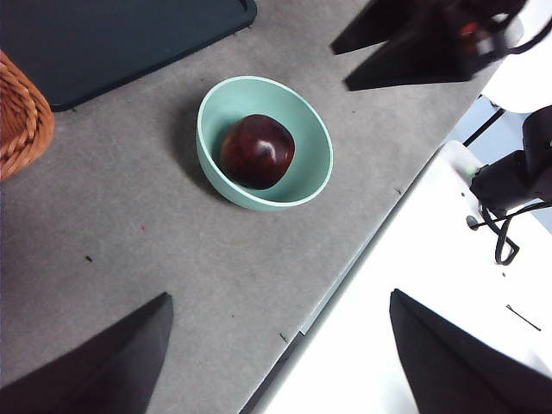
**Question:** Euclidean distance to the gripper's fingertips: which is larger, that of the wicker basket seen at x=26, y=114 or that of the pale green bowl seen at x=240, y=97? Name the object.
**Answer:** The pale green bowl.

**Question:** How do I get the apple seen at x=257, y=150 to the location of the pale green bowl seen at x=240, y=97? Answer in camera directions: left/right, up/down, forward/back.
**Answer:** Left: 1.8 centimeters / up: 5.3 centimeters / forward: 3.7 centimeters.

